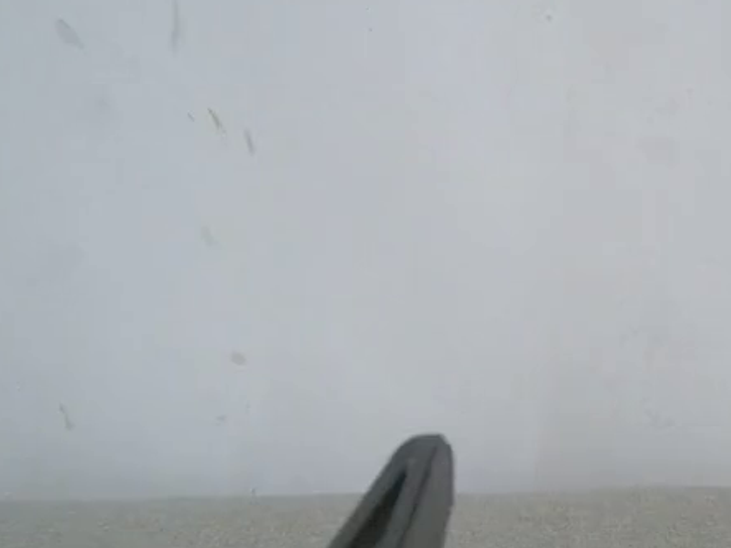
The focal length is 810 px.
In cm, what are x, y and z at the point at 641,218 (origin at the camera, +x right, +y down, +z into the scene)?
(18.3, -4.0, 53.8)

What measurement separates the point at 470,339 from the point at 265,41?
22.9 centimetres

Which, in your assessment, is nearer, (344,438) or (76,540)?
(76,540)

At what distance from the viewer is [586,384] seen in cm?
58.6

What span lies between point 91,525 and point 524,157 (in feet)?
1.087

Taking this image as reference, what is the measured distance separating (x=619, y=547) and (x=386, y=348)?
0.234 metres

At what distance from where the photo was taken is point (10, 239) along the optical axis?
24.07 inches

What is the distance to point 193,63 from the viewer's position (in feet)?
1.813

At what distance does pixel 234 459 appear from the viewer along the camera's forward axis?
0.647 meters

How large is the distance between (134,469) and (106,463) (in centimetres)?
2.0

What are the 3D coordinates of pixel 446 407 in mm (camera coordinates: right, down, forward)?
(57, 99, 609)

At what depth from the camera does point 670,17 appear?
494 millimetres

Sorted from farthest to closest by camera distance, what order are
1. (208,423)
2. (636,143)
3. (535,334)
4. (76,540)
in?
(208,423)
(535,334)
(636,143)
(76,540)

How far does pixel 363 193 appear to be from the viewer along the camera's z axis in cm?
56.4

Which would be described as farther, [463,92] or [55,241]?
[55,241]

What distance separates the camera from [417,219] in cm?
56.3

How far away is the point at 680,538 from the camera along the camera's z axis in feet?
1.398

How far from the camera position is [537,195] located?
0.545 meters

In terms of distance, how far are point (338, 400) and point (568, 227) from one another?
21.1 centimetres

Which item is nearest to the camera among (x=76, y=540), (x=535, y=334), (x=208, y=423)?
(x=76, y=540)

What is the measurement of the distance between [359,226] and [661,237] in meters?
0.203

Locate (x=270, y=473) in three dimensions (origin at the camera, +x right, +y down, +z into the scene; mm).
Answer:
(-70, 151, 648)
